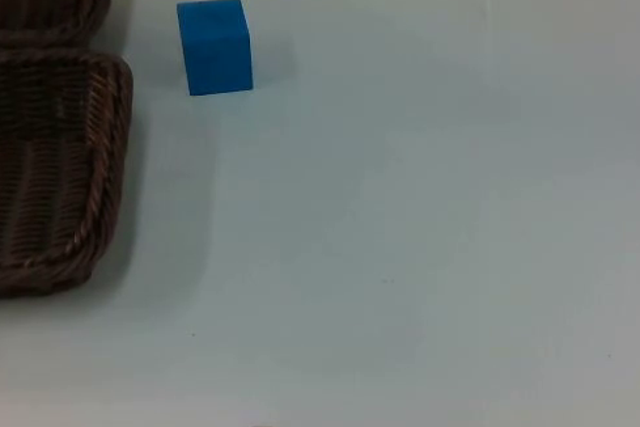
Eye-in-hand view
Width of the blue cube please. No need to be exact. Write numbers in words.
five centimetres

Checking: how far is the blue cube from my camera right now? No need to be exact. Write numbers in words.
fifty-eight centimetres

